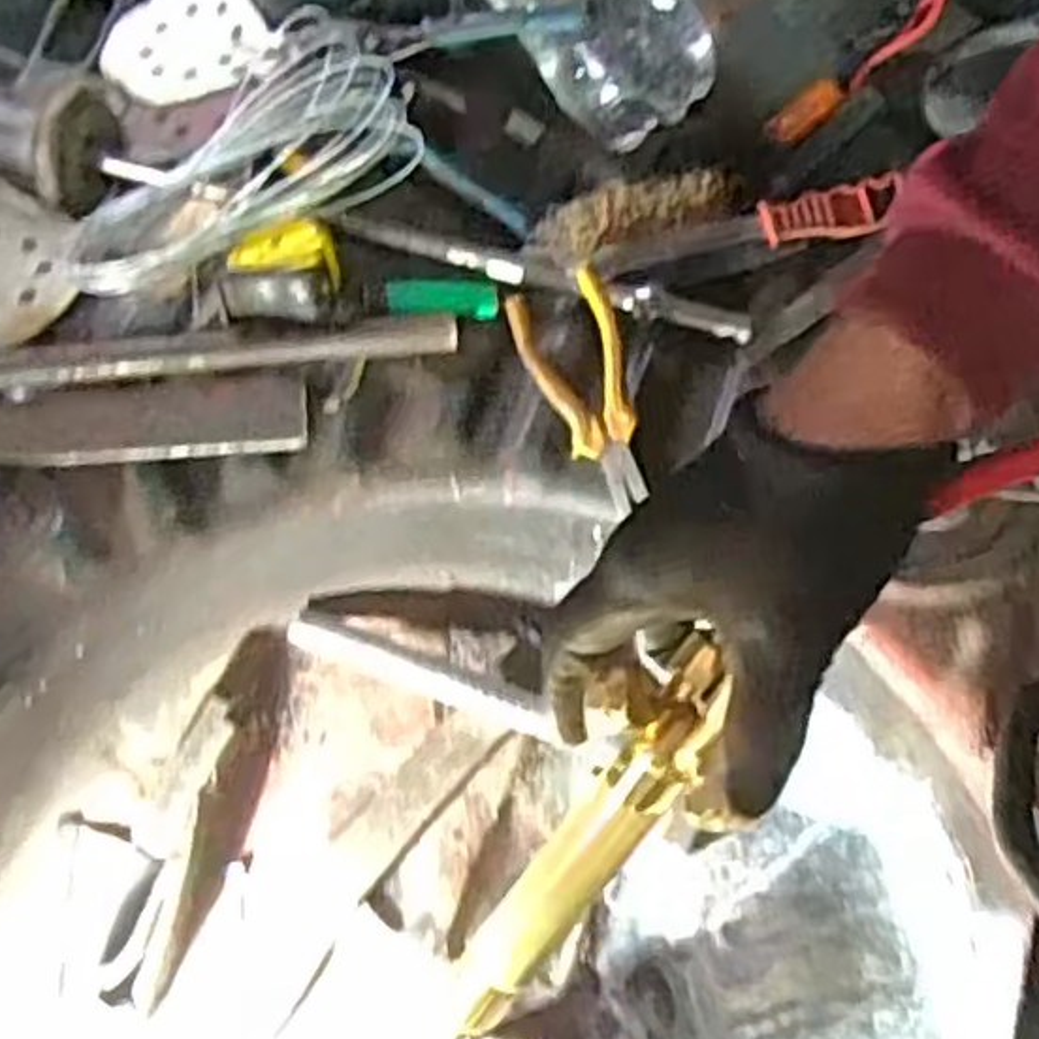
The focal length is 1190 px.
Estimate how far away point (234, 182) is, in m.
0.699
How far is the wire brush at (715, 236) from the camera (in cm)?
71.9
